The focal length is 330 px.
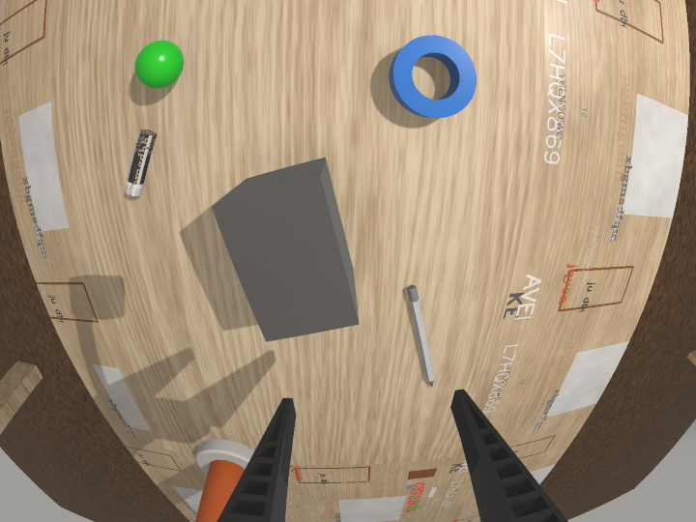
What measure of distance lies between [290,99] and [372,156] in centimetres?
7.0

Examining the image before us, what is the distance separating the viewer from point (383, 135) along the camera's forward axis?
220mm

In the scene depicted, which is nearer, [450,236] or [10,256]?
[450,236]

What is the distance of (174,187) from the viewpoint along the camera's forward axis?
0.750 ft

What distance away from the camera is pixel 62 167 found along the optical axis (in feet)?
0.70

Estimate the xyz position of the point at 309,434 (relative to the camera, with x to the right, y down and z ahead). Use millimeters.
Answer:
(-45, 202, 353)

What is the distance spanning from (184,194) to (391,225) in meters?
0.16

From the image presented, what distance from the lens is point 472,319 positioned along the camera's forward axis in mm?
289

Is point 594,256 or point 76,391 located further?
point 76,391

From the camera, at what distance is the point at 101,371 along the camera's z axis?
1.025 ft

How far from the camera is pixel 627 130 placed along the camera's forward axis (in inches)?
8.40

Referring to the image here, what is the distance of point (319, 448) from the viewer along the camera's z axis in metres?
0.37

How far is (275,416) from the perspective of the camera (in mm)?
115

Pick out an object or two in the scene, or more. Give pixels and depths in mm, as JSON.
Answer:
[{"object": "block", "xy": [290, 250], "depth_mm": 175}, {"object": "battery", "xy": [140, 162], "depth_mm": 206}, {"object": "pencil", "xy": [420, 333], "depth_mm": 283}, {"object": "ball", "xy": [159, 64], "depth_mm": 162}]

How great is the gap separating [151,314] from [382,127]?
0.26 meters

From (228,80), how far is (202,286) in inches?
6.55

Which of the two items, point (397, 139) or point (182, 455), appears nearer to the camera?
point (397, 139)

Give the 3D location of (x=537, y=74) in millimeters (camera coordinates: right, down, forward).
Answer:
(145, -142, 199)
